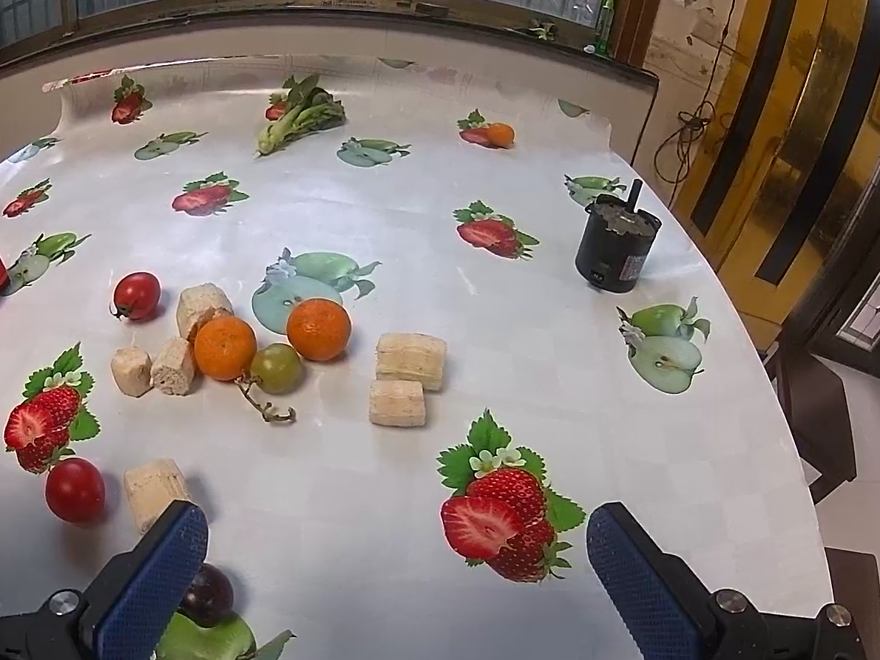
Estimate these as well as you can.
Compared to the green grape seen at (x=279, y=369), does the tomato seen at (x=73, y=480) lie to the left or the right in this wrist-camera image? Left
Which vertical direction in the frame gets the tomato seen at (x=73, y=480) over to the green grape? Up
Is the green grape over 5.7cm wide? No
